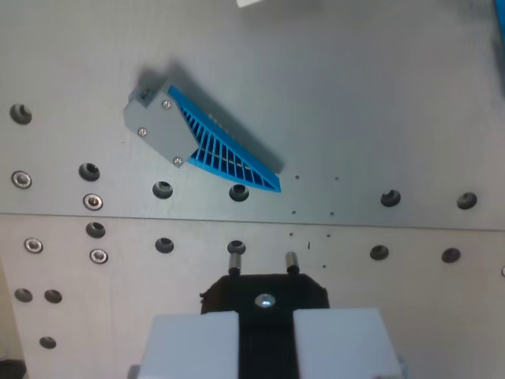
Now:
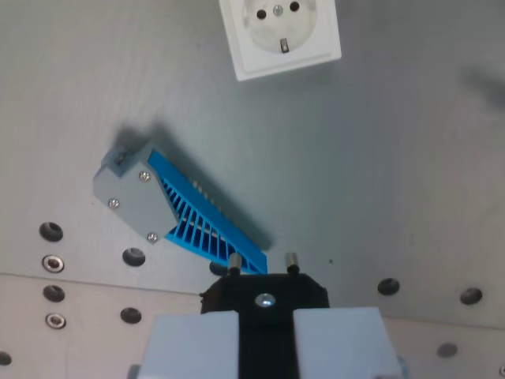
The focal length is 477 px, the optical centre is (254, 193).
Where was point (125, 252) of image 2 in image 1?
[155, 186]
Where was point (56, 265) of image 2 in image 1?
[95, 203]
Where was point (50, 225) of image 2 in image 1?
[88, 166]
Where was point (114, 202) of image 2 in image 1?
[143, 131]
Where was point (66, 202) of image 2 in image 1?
[100, 143]
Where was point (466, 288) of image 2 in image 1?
[462, 194]
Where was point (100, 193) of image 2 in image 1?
[130, 124]
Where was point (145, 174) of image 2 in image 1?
[167, 103]
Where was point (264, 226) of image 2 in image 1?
[274, 150]
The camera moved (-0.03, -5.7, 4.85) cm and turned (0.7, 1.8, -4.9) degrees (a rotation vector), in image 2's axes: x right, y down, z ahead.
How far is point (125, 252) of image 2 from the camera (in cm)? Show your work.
Match in image 1: (155, 186)
Lens distortion: small
Without the rotation = (155, 186) rotated by (-0.7, -1.8, 4.9) degrees = (140, 183)
Disparity in y = 183 - 252 = -69 px
Pixels from centre = 183 - 193 = -10 px
Depth = (focal length * move down - pixels from centre * move ahead) / disparity = (477 * (-5.7) - (-10) * 4.85) / (-69) = (-2718.9 - (-48.5)) / (-69) = -2670.4 / (-69) = 38.7 cm
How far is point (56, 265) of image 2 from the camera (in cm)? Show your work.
Match in image 1: (95, 203)
Lens distortion: small
Without the rotation = (95, 203) rotated by (-0.7, -1.8, 4.9) degrees = (78, 195)
Disparity in y = 195 - 265 = -70 px
Pixels from centre = 195 - 193 = 2 px
Depth = (focal length * move down - pixels from centre * move ahead) / disparity = (477 * (-5.7) - 2 * 4.85) / (-70) = (-2718.9 - 9.7) / (-70) = -2728.6 / (-70) = 39.0 cm
